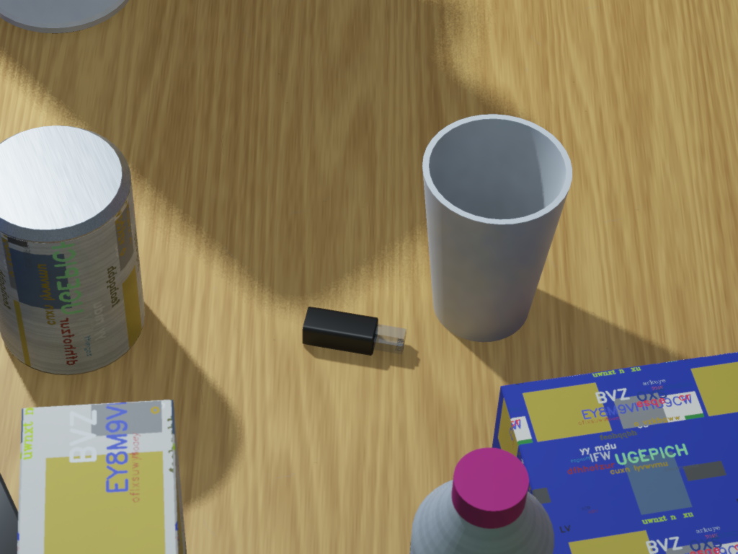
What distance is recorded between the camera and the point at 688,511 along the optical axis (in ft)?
2.73

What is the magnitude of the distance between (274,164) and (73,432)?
341 mm

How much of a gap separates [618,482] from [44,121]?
404 mm

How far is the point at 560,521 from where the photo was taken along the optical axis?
2.708 feet

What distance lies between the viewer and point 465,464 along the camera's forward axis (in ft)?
2.44

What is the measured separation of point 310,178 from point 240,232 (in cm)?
5.5

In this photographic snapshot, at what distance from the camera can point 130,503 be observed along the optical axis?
0.70m

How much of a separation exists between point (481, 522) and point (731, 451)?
0.552ft

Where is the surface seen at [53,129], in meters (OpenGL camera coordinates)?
(-0.151, 0.071, -0.892)

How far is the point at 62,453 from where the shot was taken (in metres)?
0.71

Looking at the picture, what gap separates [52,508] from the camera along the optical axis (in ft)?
2.29

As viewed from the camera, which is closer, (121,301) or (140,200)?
(121,301)

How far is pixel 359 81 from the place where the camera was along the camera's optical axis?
1.08 m

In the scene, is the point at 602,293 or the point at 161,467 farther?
the point at 602,293

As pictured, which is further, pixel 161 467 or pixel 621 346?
pixel 621 346

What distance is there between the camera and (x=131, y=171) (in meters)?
1.03

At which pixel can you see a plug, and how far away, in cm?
[350,332], 94.0 cm

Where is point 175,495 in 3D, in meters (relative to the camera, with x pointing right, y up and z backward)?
(-0.073, -0.082, -0.703)
